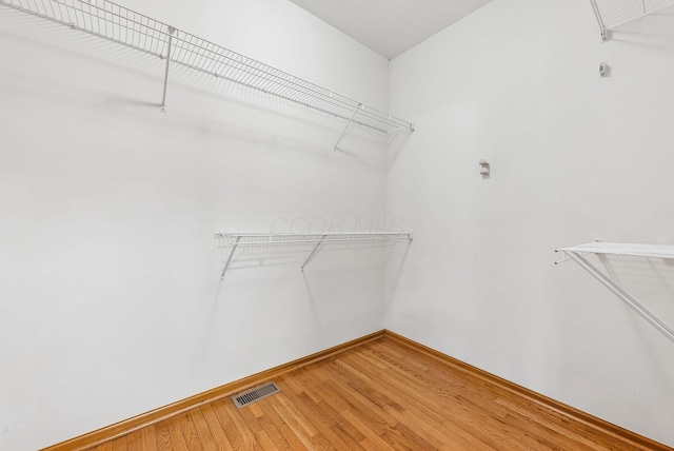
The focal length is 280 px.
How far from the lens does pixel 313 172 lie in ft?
7.47

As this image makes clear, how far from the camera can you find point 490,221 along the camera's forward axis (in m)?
2.06

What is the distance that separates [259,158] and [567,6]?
2113mm

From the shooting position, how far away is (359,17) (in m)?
2.26

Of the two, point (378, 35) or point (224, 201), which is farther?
point (378, 35)

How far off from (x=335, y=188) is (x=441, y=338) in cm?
154

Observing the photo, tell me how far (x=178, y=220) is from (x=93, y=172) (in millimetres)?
450

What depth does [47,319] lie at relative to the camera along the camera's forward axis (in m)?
1.33

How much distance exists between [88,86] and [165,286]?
1091 millimetres

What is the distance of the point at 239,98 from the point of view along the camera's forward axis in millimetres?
1880

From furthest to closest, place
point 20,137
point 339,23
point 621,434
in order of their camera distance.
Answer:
point 339,23 > point 621,434 > point 20,137

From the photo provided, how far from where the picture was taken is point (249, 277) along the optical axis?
194 cm

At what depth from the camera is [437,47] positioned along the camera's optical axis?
7.91 feet

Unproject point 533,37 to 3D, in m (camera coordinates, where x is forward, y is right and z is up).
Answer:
(1.84, 1.28, 1.23)

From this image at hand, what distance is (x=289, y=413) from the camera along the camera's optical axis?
5.52 ft

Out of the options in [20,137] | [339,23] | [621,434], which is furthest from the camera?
[339,23]

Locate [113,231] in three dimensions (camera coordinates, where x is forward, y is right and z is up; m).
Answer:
(1.48, -1.17, -0.03)

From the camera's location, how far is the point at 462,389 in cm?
195

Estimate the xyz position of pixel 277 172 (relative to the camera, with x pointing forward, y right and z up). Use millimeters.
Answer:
(2068, -436, 389)

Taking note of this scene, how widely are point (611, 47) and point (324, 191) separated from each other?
6.29 feet

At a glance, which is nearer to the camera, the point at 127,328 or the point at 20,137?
the point at 20,137

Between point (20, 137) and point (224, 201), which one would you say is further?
point (224, 201)

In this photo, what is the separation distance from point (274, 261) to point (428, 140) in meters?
1.65
